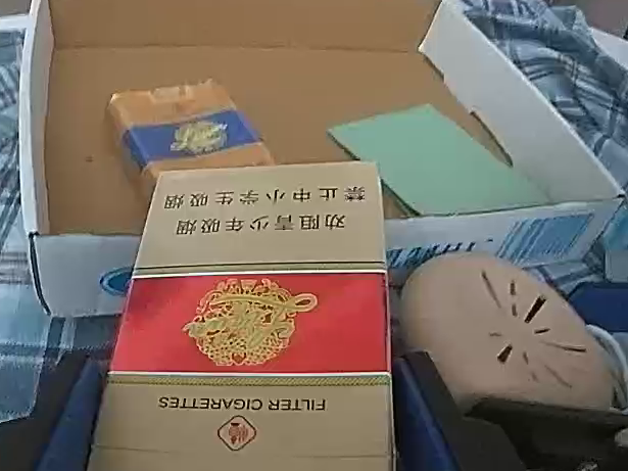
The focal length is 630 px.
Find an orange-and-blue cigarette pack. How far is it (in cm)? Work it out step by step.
Position in the image: (191, 136)
Endpoints: (121, 143), (245, 117)
Size in pixels = sqrt((245 - 121)^2 + (143 - 117)^2) = 127 px
True size ≈ 5.4 cm
Distance = focal length * true size / size in pixels = 630 * 5.4 / 127 = 26.8 cm
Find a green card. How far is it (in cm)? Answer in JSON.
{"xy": [436, 161], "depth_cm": 29.4}
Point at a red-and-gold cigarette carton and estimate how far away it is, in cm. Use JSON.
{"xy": [247, 350], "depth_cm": 11.8}
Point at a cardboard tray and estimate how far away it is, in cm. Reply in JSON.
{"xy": [84, 248], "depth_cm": 18.0}
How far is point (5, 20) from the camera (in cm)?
37.9
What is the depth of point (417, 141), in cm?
30.5
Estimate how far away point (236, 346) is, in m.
0.12
